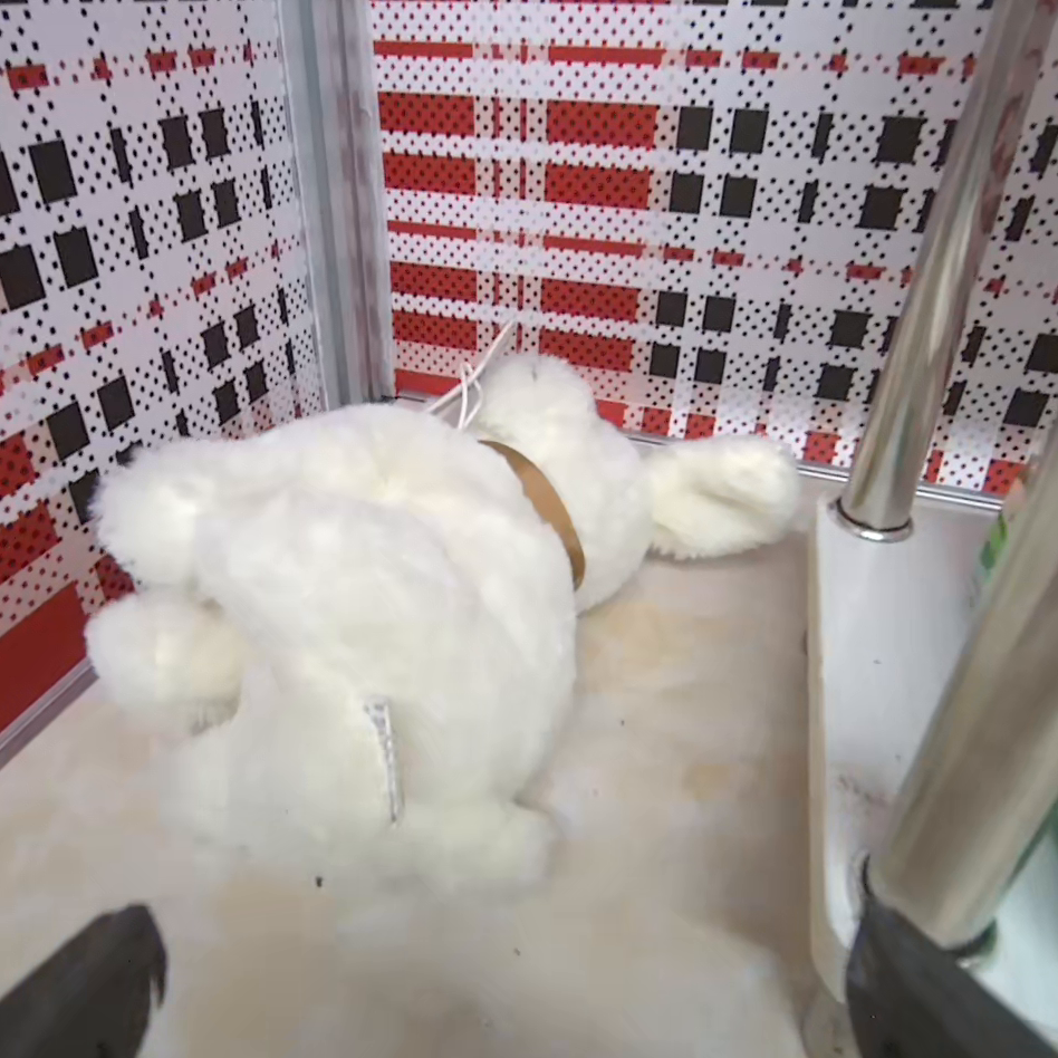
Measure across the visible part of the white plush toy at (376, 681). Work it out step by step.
True size: about 19.4 cm
Edge pixels: (306, 863), (501, 360)
Size in the image = sqrt((501 - 306)^2 + (863 - 360)^2) = 539 px
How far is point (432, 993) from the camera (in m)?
0.219
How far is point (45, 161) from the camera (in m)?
0.320
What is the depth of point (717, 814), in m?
0.266
